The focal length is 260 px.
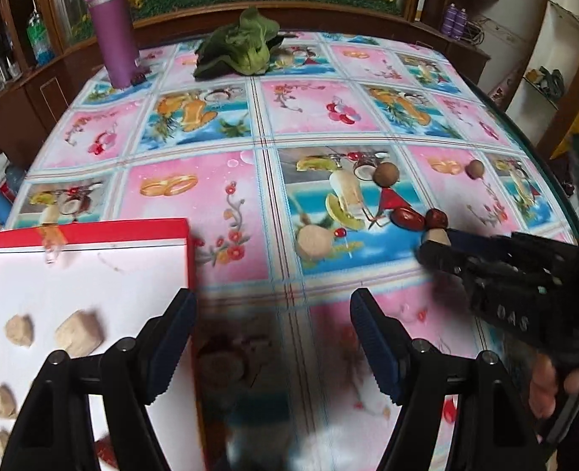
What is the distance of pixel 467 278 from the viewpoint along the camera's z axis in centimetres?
12.4

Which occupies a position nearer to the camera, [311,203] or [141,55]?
[311,203]

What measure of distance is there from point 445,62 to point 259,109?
1.607 ft

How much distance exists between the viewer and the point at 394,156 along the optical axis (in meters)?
0.24

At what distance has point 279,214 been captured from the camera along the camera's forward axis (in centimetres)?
19.2

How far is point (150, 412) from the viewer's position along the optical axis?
0.353 feet

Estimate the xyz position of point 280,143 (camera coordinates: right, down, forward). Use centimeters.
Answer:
(-0.8, -8.6, 23.2)

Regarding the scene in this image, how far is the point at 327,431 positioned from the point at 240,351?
2.82 inches

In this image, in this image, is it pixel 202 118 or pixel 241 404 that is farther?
pixel 202 118

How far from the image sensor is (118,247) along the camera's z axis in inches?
6.28

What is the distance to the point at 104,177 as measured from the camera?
7.88 inches

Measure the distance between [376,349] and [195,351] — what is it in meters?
0.10

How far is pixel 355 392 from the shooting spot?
131 mm

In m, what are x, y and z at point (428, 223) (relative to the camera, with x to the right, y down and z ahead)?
(0.110, -0.009, 0.184)

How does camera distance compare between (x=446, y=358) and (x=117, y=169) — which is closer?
(x=446, y=358)

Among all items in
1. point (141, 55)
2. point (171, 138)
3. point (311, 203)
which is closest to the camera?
point (311, 203)

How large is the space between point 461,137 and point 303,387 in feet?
1.14

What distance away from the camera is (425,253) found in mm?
172

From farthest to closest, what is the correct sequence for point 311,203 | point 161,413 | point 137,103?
point 137,103 → point 311,203 → point 161,413

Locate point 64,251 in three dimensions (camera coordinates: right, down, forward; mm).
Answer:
(-177, 15, 148)

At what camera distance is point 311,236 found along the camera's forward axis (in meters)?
0.17

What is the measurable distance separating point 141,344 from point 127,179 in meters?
0.18

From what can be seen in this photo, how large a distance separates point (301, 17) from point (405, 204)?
1113 mm
